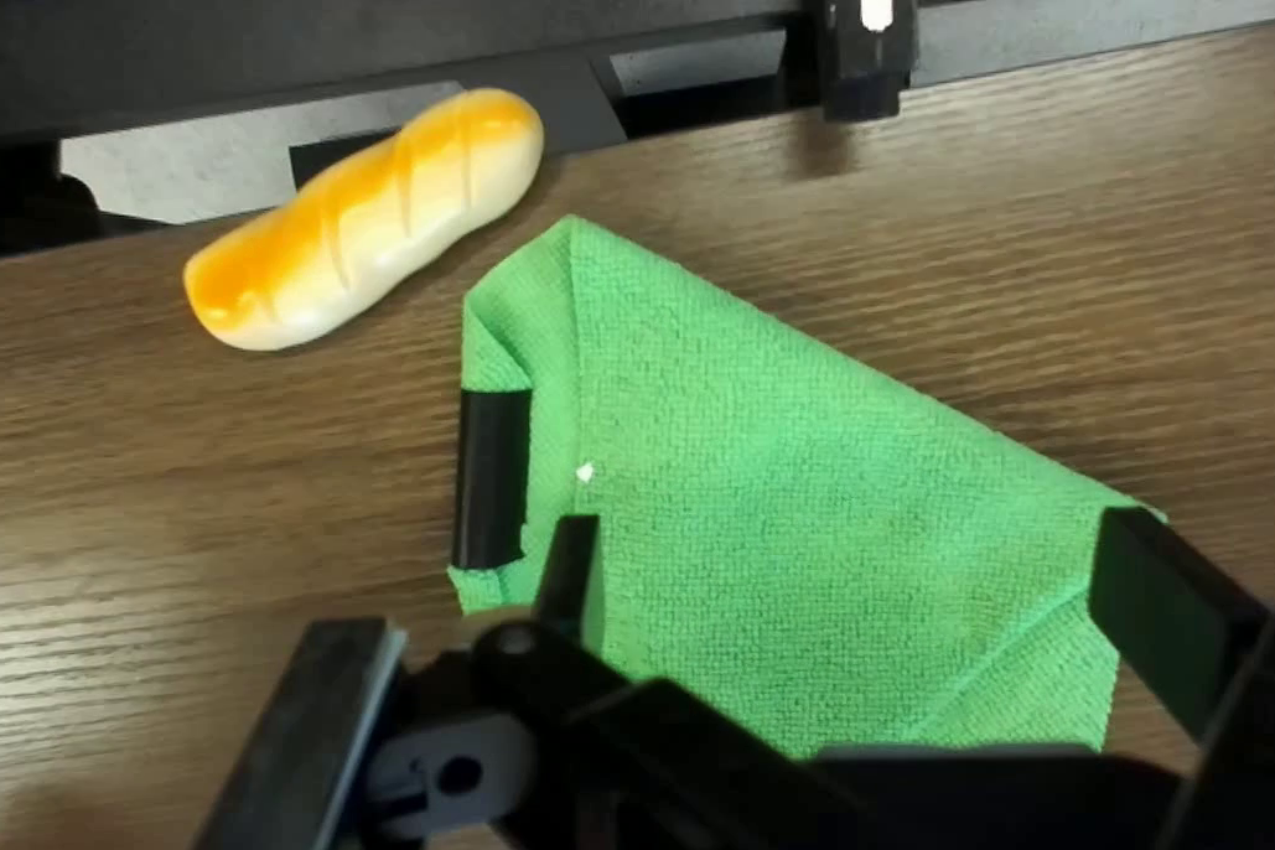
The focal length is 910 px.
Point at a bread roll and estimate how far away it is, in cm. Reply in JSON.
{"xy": [364, 223], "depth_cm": 23.5}
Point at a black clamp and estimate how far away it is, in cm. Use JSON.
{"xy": [866, 72], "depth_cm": 21.2}
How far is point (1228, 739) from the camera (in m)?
0.088
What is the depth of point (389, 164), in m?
0.234
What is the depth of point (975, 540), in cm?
23.9
